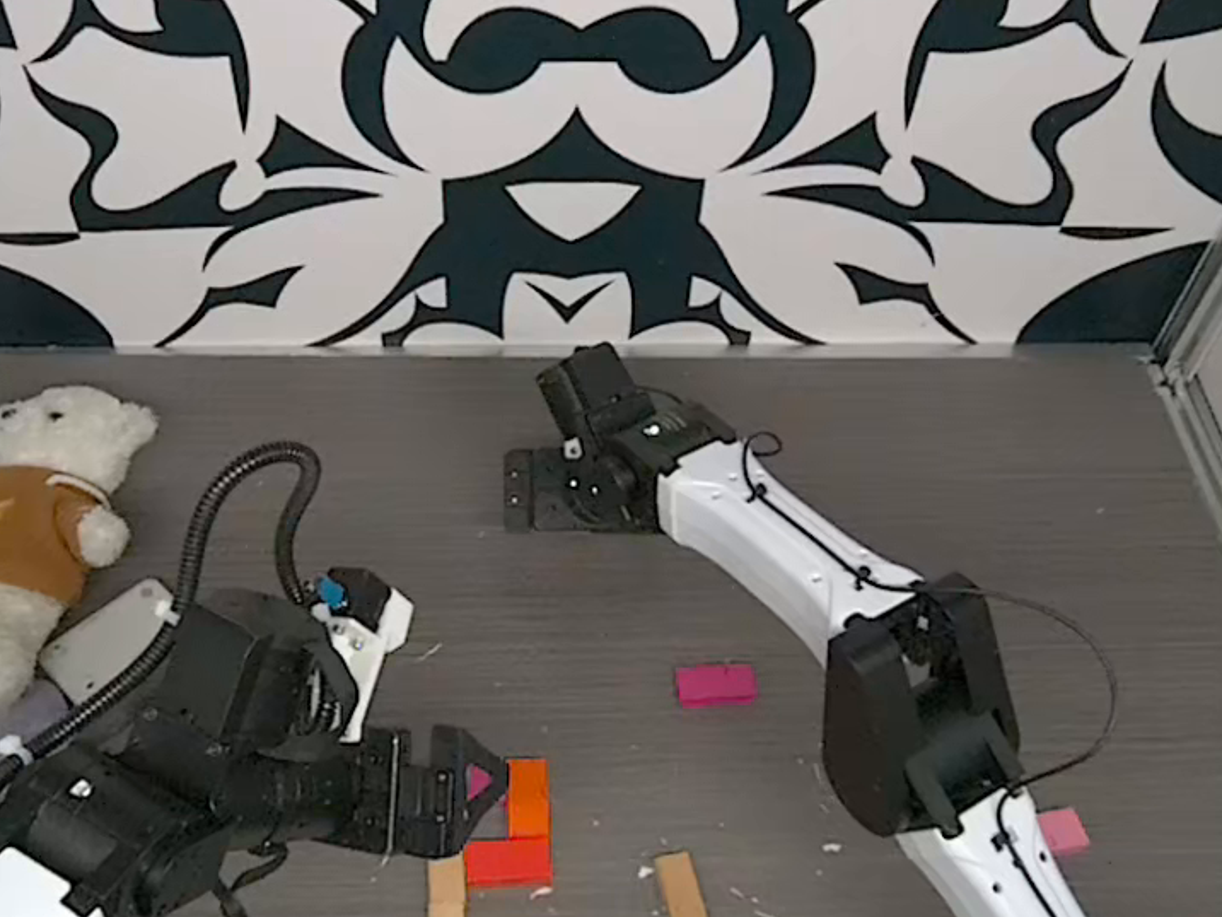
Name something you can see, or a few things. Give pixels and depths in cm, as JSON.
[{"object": "red block", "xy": [519, 861], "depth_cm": 91.3}, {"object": "magenta block", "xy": [702, 683], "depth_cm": 100.0}, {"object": "white teddy bear brown shirt", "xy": [0, 554], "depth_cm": 99.6}]
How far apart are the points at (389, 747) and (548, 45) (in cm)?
60.3
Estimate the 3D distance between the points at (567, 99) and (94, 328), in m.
0.503
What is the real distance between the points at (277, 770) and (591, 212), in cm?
68.3
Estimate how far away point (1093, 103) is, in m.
1.077
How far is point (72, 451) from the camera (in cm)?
104.6
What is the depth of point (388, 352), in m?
1.268
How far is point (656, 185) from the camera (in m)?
1.135
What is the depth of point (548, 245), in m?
1.176
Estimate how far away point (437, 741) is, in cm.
68.4
